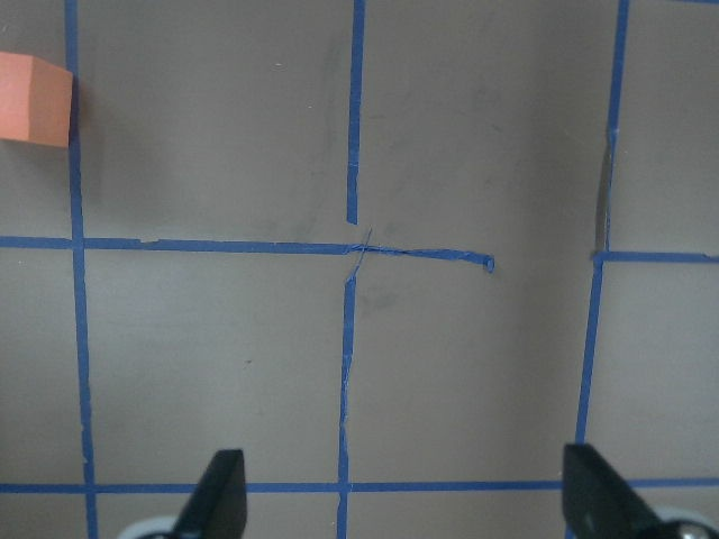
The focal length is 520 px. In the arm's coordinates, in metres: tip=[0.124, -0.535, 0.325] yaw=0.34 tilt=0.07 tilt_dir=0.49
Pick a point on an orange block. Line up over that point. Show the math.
Orange block: at (36, 89)
Spot straight below the gripper: (352, 300)
Offset right in the image ≈ -0.238 m
Offset up in the image ≈ 0.181 m
Image right, in the arm's axes = (cos(yaw), sin(yaw)) = (cos(0.34), sin(0.34)) = (0.943, 0.333)
Image up, in the arm's axes = (-sin(yaw), cos(yaw)) = (-0.333, 0.943)
Move = offset right × image right + offset up × image up = -0.238 × (0.943, 0.333) + 0.181 × (-0.333, 0.943) = (-0.285, 0.091) m
New position = tip + move = (0.124, -0.535) + (-0.285, 0.091) = (-0.161, -0.444) m
Length of the move = √((-0.285)² + 0.091²) = 0.299 m
Lined up before the move (within 0.02 m)? 0.299 ≥ 0.02, so no
